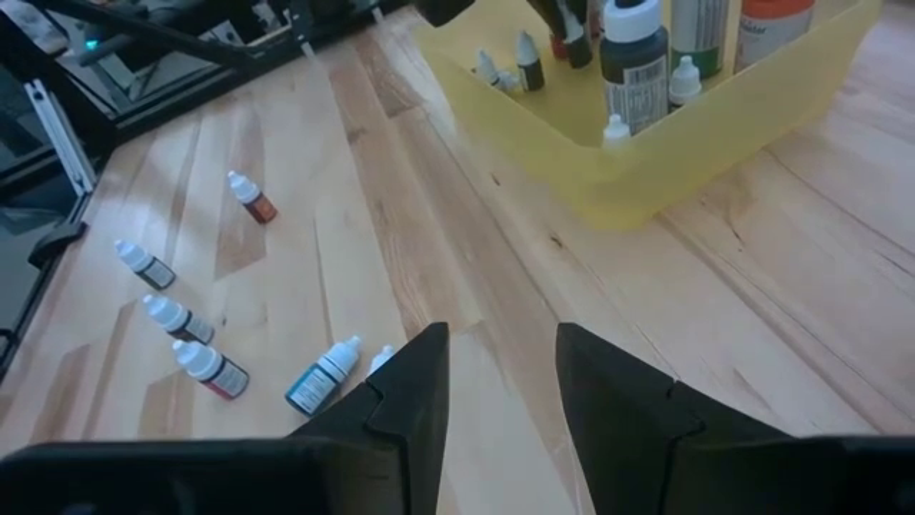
1. If the small blue-capped bottle seen at <309, 394> were shoved straight toward the white cap seen at <631, 22>, which way would it slide in the camera's view, left or right?
right
2. If the small blue-capped bottle seen at <309, 394> drifted to the left in the image and the white cap seen at <631, 22> didn't move, would the two get closer horizontally?
no
